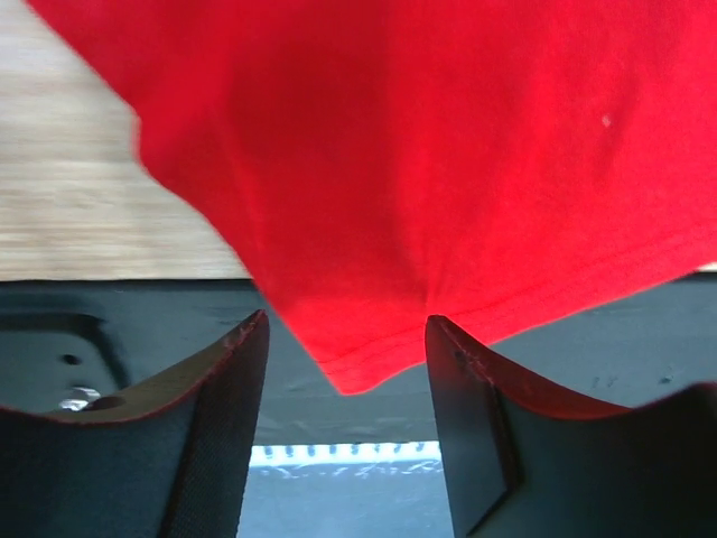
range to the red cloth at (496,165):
12.5 cm.
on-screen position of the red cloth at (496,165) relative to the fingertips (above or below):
Above.
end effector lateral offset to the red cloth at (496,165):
Right 4.3 cm.
